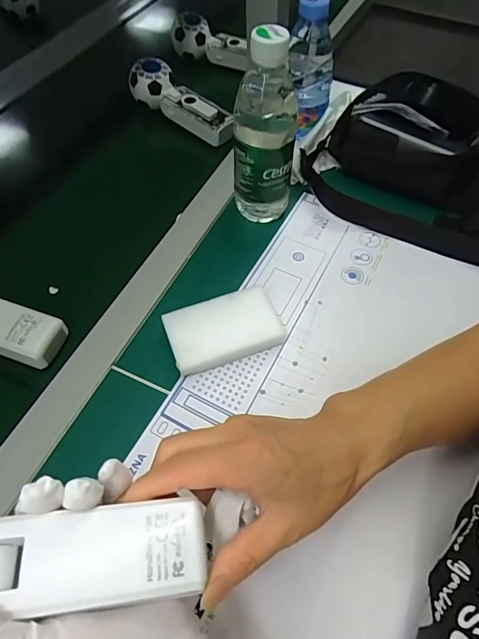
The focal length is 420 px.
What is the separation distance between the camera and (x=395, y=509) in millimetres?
299

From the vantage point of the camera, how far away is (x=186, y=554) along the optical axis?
20.2 cm

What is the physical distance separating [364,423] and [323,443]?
3.5 cm

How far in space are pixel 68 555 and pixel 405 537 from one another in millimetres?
226

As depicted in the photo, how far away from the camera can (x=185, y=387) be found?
367 mm

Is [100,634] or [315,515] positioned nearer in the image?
[100,634]

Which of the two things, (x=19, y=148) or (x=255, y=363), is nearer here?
(x=255, y=363)

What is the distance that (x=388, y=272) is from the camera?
0.440 m

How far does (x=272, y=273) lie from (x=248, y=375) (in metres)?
0.118

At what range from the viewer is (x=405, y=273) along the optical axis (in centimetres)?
44.1

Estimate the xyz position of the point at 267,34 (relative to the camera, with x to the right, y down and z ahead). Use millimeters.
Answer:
(22, -227, 332)

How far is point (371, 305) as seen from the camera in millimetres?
421

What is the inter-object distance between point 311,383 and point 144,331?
0.541 feet

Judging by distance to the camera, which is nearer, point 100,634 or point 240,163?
point 100,634

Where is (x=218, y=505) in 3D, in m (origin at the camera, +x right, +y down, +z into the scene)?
(-0.012, 0.106, 0.236)

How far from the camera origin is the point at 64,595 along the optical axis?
0.609ft

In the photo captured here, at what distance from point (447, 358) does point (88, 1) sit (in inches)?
51.69

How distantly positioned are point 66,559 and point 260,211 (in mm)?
379

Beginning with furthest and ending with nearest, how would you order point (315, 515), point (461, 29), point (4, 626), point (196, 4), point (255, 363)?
point (196, 4)
point (461, 29)
point (255, 363)
point (315, 515)
point (4, 626)

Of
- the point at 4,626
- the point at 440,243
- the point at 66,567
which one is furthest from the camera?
the point at 440,243

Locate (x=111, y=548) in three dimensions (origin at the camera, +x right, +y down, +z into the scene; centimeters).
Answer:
(-6.2, 11.0, 20.0)

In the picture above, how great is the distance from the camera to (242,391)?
36.7 centimetres

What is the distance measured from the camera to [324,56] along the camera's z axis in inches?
19.80
